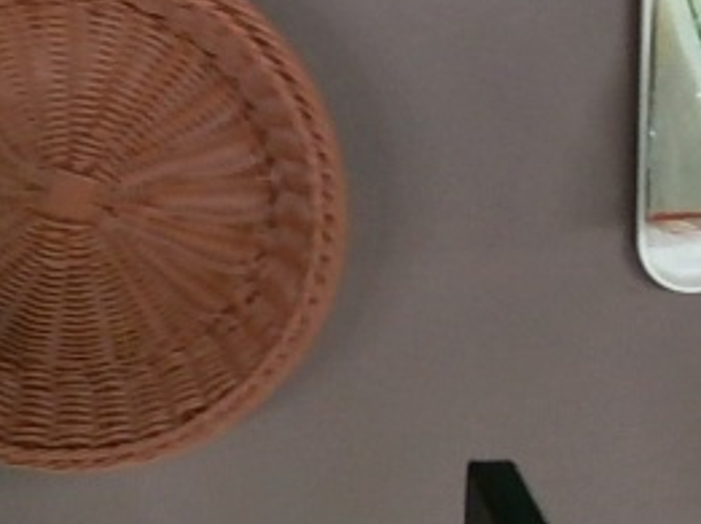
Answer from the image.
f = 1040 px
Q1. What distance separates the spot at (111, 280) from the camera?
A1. Somewhere near 59.3 centimetres.

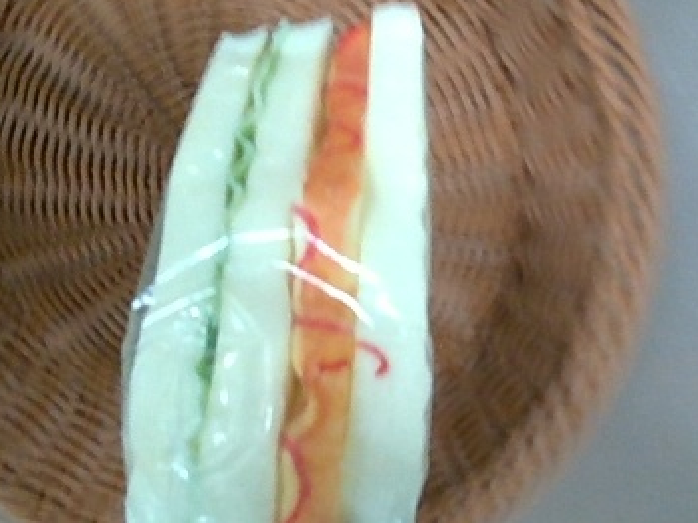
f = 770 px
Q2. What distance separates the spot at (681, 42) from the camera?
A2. Somewhere near 27.1 centimetres.

